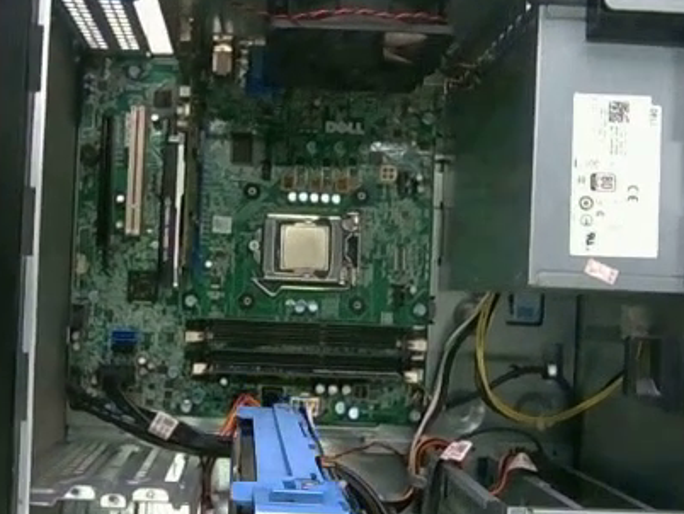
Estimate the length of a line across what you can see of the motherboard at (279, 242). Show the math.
Physical span ≈ 24.4 cm
Opposite edges: (77, 232), (431, 251)
Apparent span = sqrt((431 - 77)^2 + (251 - 232)^2) = 355 px
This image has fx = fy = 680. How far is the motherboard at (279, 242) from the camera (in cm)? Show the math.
Depth = focal length * physical span / apparent span = 680 * 24.4 / 355 = 46.7 cm
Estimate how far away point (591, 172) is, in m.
0.325
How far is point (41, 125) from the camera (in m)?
0.313
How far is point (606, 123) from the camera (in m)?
0.325
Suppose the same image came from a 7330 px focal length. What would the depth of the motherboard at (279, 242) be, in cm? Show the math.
Depth = focal length * physical span / apparent span = 7330 * 24.4 / 355 = 503.8 cm
